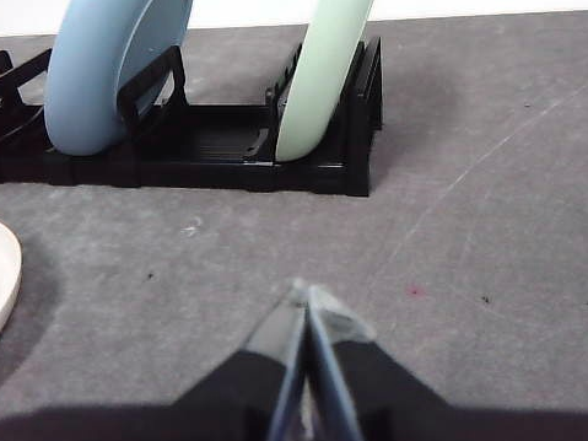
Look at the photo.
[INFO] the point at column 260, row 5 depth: 0.763 m.
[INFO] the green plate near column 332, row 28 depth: 0.296 m.
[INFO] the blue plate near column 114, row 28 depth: 0.348 m.
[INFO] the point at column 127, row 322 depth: 0.314 m.
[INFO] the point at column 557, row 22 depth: 0.652 m.
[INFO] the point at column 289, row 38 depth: 0.707 m.
